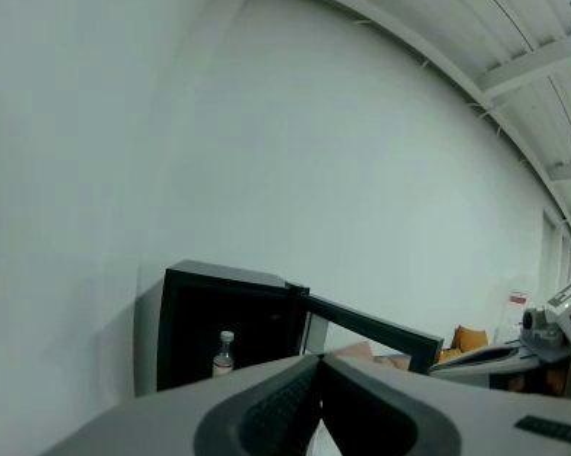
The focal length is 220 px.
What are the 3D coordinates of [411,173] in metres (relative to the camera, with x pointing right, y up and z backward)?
(0.762, 0.350, -1.201)

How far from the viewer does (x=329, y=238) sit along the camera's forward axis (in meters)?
1.036

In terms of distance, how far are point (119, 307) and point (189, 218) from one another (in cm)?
45.2

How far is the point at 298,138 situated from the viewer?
103.1 centimetres

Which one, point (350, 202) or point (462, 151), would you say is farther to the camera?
point (462, 151)

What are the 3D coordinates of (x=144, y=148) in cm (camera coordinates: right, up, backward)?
(-57.6, 32.8, -81.8)

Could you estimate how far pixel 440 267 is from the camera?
1.222 meters

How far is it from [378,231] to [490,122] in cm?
193.3

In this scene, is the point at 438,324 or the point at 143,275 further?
the point at 438,324

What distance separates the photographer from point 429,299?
118.2 cm

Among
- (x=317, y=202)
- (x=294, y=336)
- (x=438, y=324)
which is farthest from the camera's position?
(x=438, y=324)

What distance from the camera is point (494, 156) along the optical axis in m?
1.515

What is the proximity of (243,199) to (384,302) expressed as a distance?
0.916 metres

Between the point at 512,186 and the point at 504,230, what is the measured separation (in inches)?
21.54

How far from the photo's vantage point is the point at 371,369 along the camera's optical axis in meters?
0.075

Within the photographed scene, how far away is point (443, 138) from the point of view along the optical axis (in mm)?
1310

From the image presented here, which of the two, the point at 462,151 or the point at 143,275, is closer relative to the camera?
the point at 143,275

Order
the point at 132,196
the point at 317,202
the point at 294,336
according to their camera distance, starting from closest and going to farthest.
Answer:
the point at 294,336 < the point at 132,196 < the point at 317,202

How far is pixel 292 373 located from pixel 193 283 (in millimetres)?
532

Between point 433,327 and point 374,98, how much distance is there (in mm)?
1543

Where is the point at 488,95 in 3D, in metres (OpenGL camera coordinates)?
(1.625, 1.170, -1.235)

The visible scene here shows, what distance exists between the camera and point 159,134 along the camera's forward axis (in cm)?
84.6

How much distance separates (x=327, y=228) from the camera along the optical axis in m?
1.038
